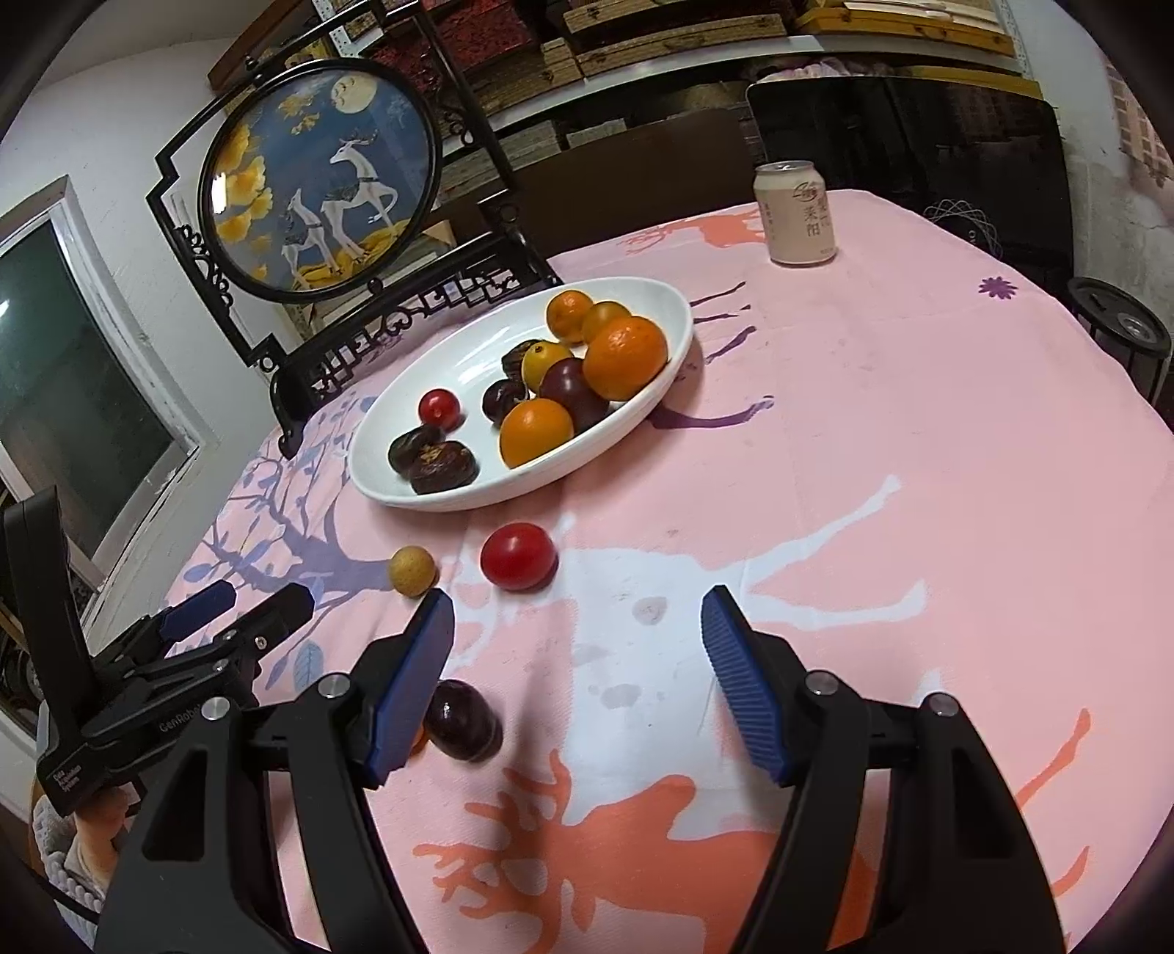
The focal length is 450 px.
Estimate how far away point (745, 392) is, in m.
0.237
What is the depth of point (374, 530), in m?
0.278
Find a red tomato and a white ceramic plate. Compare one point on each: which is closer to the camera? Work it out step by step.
Red tomato: pixel (519, 558), depth: about 18.7 cm
White ceramic plate: pixel (467, 362), depth: about 38.5 cm
Comparison: 18.7 < 38.5
Closer: red tomato
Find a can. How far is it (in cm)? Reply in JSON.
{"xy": [789, 190], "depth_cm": 28.4}
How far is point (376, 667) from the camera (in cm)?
8.3
